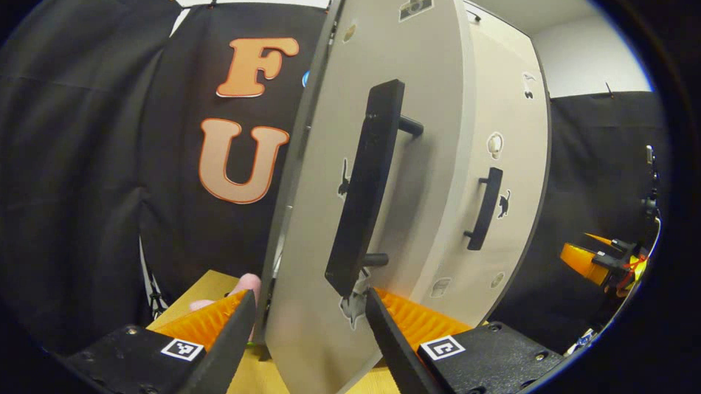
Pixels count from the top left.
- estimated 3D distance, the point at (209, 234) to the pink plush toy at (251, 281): 39.9 cm.
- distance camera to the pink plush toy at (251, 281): 46.9 cm.
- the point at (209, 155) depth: 67.5 cm.
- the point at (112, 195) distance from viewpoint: 46.3 cm.
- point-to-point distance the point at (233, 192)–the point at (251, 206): 8.2 cm.
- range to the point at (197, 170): 67.5 cm.
